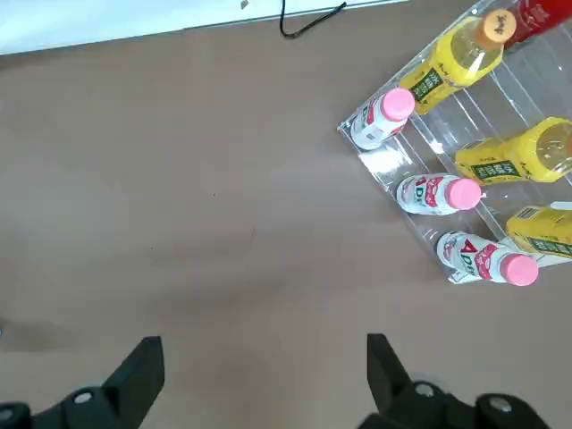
If the robot must leave behind whichever item appears nearer the top of the photo, which of the bottle seen at (467, 51) or the pink cap seen at (519, 268) does it take?
Answer:
The pink cap
Viewed in portrait after a clockwise quarter-turn, does the bottle seen at (467, 51) lie toward the bottom or top?
Answer:
Bottom
